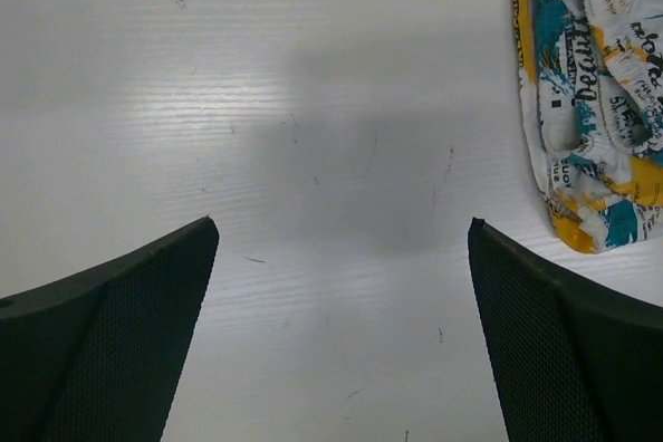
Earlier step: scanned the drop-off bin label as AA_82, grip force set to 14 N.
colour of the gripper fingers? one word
Black
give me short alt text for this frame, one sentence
An open gripper above a white surface with a crumpled, colourful printed item off to one side.
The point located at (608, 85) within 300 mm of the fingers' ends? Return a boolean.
true
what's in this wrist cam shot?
Two dark gripper fingers point over a scuffed white surface, with a crumpled white, teal and yellow printed item at the top right.
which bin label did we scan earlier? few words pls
Bin label AA_82
